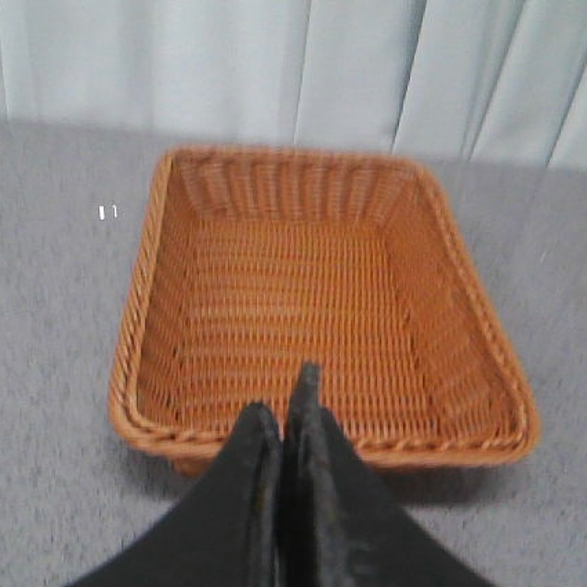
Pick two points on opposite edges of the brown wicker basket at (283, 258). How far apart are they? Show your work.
True size ≈ 24.3 cm
Opposite edges: (124, 311), (487, 305)
Size in pixels = sqrt((487 - 124)^2 + (311 - 305)^2) = 363 px
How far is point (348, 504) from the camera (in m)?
0.084
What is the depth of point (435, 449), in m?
0.365
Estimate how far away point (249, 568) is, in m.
0.070
